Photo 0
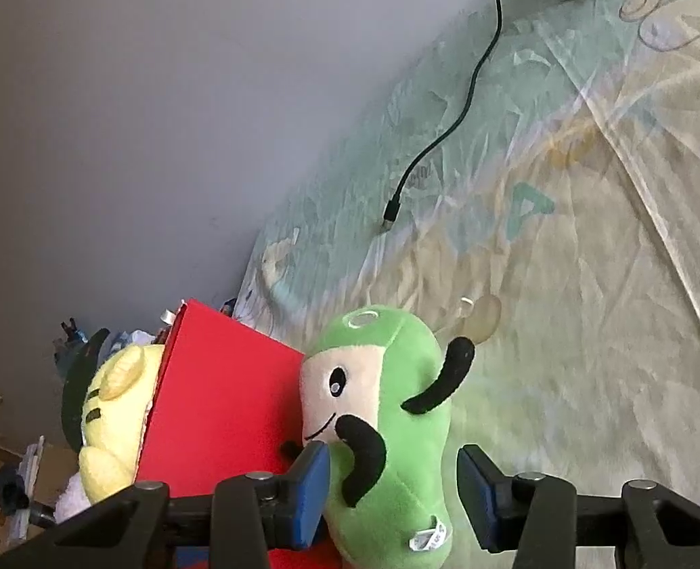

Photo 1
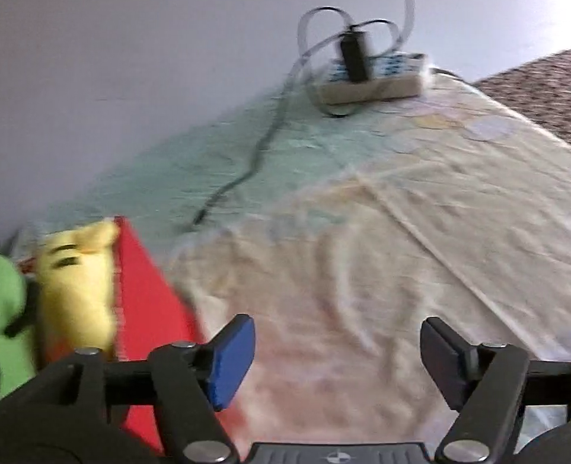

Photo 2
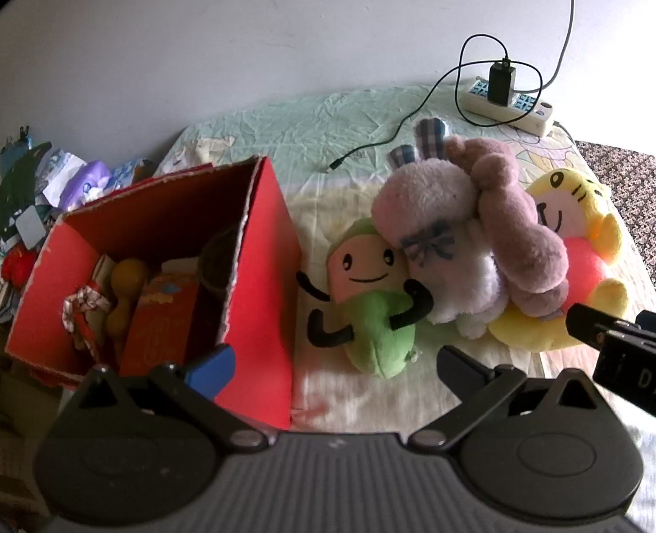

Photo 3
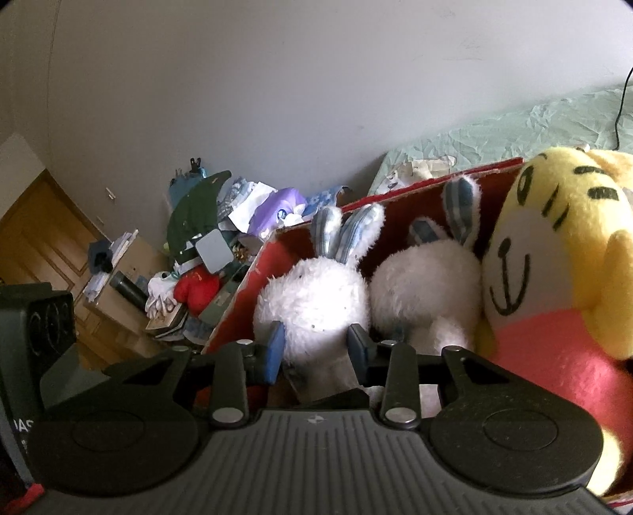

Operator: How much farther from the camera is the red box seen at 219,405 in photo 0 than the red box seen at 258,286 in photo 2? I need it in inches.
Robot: 2.9 inches
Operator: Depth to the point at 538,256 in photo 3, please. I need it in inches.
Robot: around 3.8 inches
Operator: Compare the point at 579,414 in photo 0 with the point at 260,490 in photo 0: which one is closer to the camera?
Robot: the point at 260,490 in photo 0
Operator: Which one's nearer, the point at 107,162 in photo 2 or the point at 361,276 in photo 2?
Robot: the point at 361,276 in photo 2
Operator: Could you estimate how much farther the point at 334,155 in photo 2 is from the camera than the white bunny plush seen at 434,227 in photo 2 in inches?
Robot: around 10.0 inches
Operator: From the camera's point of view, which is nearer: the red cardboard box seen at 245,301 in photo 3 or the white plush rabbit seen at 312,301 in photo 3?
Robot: the white plush rabbit
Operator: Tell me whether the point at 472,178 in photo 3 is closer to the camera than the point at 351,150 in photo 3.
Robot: yes
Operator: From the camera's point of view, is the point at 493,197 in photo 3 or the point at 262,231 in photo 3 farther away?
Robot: the point at 262,231 in photo 3
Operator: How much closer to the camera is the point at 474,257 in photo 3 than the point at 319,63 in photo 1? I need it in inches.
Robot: 22.0 inches
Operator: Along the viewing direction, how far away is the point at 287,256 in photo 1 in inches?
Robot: around 16.5 inches
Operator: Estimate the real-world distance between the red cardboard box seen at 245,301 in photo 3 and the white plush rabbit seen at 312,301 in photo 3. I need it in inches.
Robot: around 4.8 inches
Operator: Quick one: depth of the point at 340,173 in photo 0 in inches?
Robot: around 23.5 inches
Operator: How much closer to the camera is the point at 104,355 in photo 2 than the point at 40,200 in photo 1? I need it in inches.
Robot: 16.6 inches
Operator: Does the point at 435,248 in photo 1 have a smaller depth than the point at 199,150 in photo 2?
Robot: yes
